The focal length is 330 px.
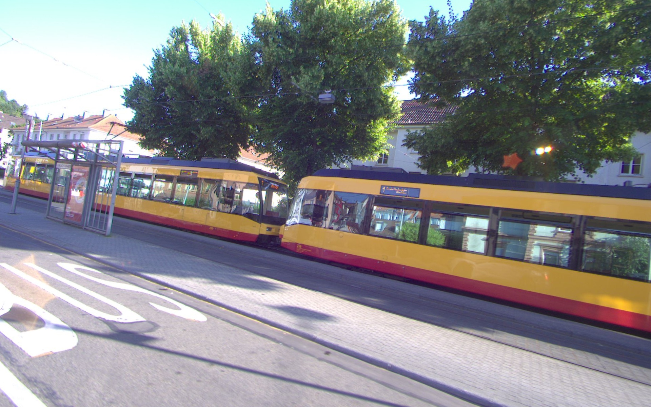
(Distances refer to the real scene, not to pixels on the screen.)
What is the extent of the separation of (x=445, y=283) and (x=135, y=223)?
45.5ft

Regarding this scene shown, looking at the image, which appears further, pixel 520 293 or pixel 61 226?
pixel 61 226

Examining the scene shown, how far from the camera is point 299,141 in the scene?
1826 centimetres

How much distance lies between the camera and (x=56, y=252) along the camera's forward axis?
7381mm

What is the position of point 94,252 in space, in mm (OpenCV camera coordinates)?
(-5193, 862, 7467)

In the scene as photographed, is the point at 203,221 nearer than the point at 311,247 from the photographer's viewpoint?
No

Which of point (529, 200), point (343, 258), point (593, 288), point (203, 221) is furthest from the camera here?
point (203, 221)

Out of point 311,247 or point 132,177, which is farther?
point 132,177

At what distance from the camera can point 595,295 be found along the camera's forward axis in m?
7.56

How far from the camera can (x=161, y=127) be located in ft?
82.2

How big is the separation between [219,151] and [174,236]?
10.8 meters

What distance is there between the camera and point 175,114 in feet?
68.1

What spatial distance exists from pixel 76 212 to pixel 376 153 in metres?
14.8

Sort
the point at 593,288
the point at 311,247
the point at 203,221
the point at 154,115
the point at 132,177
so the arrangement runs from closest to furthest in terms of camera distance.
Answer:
the point at 593,288 → the point at 311,247 → the point at 203,221 → the point at 132,177 → the point at 154,115

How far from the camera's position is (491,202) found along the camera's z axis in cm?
889

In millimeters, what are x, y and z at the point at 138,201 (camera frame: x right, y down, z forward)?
(-9560, -541, 16954)

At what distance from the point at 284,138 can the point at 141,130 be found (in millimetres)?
12870

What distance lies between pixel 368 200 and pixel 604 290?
7.59 metres

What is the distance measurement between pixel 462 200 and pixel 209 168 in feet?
35.9

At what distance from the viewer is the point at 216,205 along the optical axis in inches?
567

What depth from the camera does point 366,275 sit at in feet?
33.3

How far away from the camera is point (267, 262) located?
10.2 m

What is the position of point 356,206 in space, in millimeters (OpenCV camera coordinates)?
(1200, -235, 13531)
